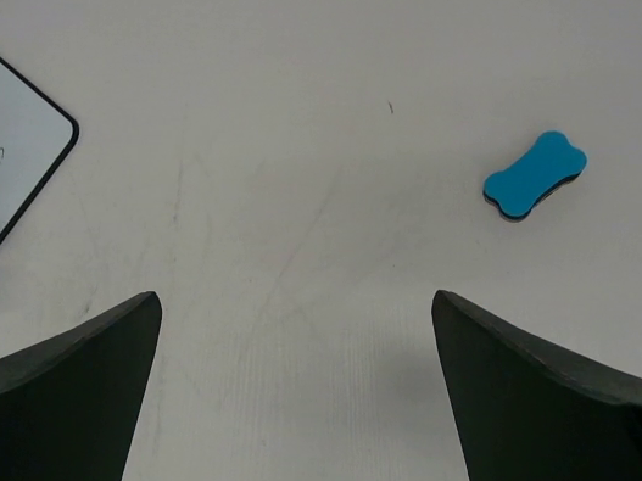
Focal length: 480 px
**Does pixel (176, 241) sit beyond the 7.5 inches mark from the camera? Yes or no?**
Yes

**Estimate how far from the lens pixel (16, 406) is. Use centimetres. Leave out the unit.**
7.3

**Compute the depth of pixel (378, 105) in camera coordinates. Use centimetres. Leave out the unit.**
43.7

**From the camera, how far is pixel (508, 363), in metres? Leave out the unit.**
0.099

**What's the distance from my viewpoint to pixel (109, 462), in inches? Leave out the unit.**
4.3

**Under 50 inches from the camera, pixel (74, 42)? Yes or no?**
Yes

